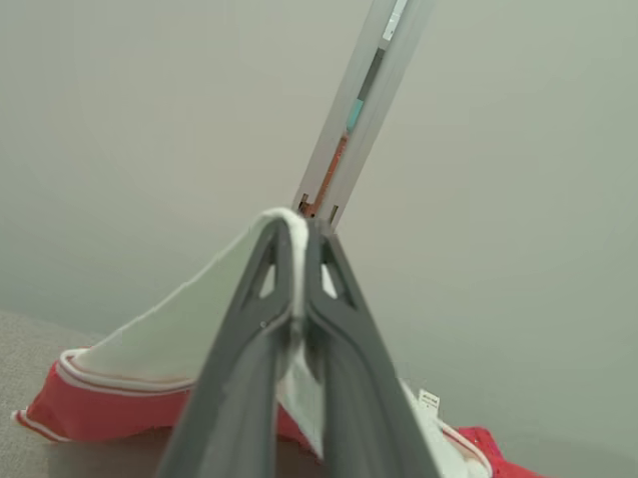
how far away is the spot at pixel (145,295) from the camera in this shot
73.4 centimeters
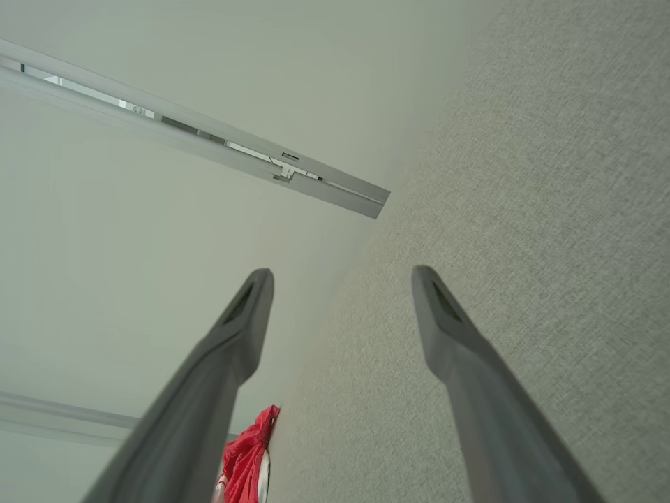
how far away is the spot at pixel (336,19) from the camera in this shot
59.1 centimeters
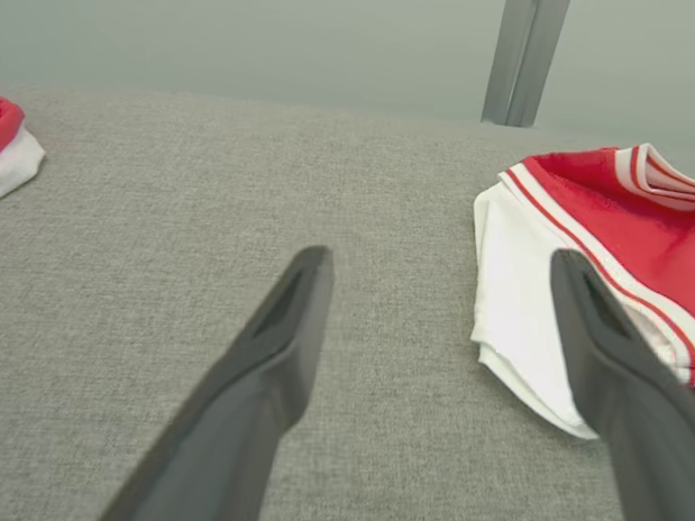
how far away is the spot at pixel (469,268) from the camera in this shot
25.9 centimeters
